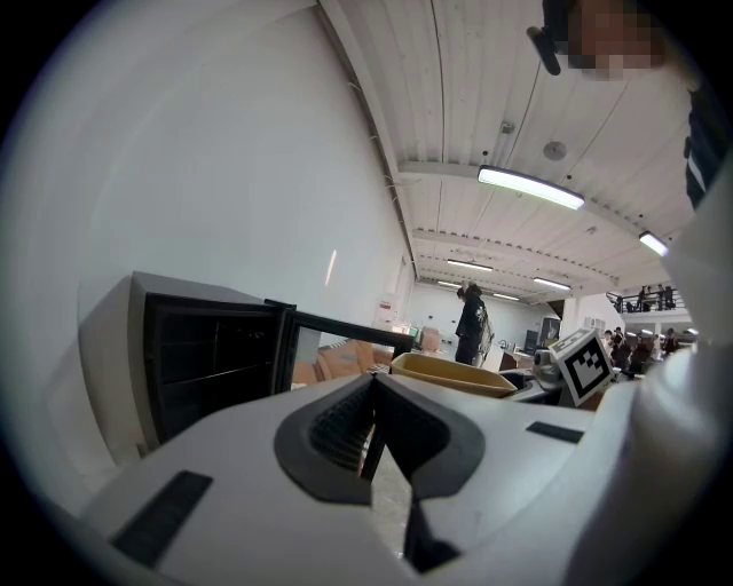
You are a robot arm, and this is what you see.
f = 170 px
the container at [447, 372] z distance from camera (metres) ... 0.3
the surface at [301, 293] camera depth (metres) ... 1.1
range to the surface at [409, 259] (metres) ... 4.2
the surface at [365, 288] depth beyond the surface at [318, 297] (metres) ... 0.9
the surface at [448, 299] or the surface at [449, 164] farther away ... surface at [448, 299]
range to the surface at [359, 299] (metres) ... 2.0
